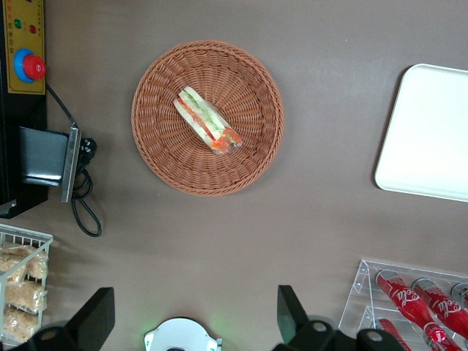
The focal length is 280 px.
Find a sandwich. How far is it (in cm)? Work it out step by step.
Location: (207, 119)
Opposite edges: (180, 92), (231, 149)
Apparent size = √((231 − 180)² + (149 − 92)²) = 76 px
Real size ≈ 15.0 cm
Depth = focal length × real size ÷ apparent size = 280 × 15.0 ÷ 76 = 55.3 cm
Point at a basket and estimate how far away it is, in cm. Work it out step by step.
Location: (245, 164)
Opposite edges: (207, 41), (207, 195)
Apparent size = 195 − 41 = 154 px
Real size ≈ 29.7 cm
Depth = focal length × real size ÷ apparent size = 280 × 29.7 ÷ 154 = 54.0 cm
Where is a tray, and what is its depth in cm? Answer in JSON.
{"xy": [428, 131], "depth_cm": 60.4}
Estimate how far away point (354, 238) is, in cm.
66.1
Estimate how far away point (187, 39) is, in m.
0.566
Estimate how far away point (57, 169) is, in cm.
51.7
